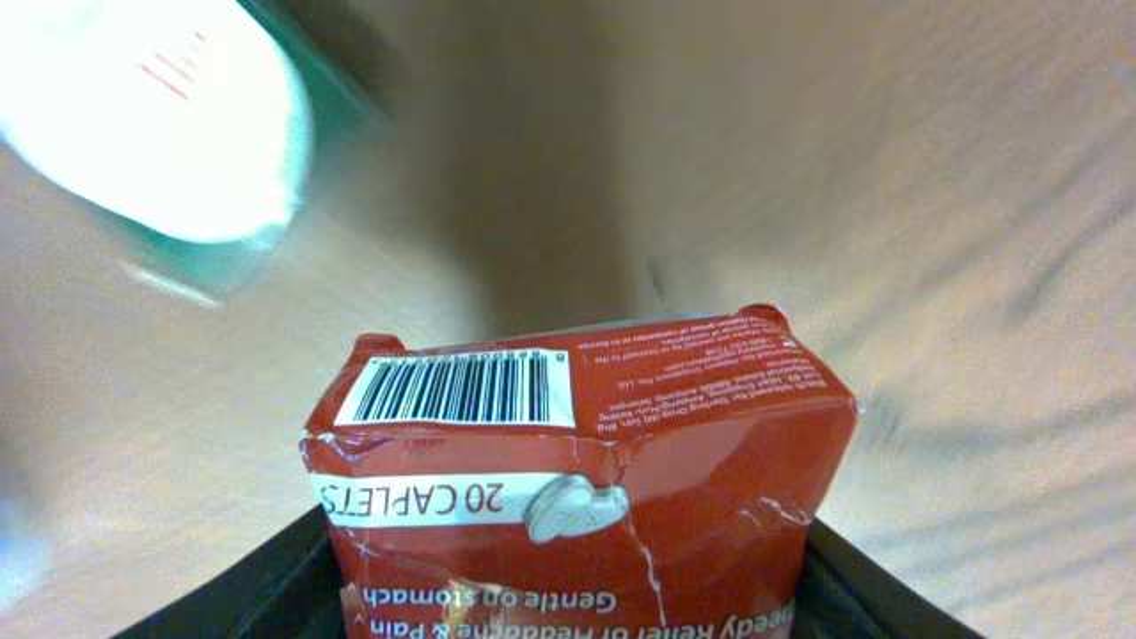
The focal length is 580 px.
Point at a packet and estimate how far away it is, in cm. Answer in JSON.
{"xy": [570, 478], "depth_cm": 6.4}
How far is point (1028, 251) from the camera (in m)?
0.16
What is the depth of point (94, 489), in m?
0.17
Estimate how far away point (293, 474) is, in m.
0.17
